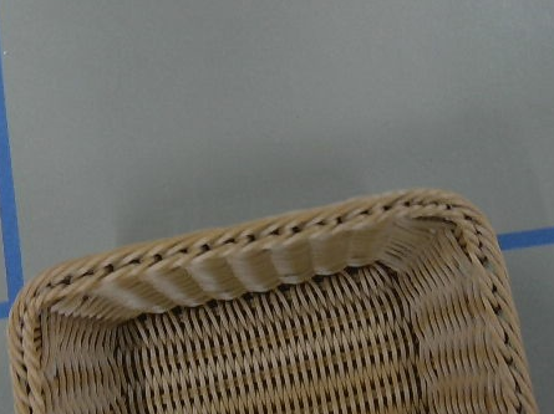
Camera distance of the point at column 278, row 147? Report lengths in meters.
The depth is 0.360 meters.
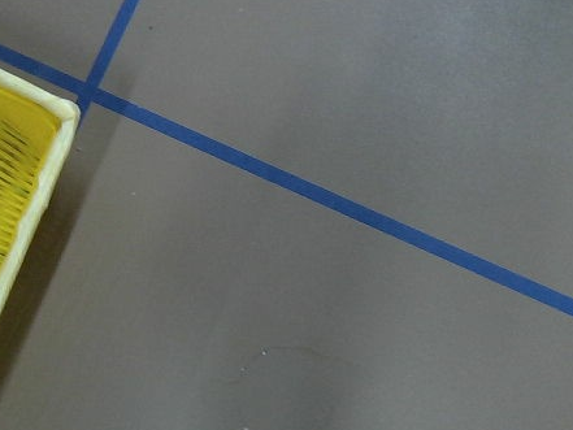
Camera distance of the point at column 315, row 374? Report lengths in meters.
The depth is 0.380 meters.
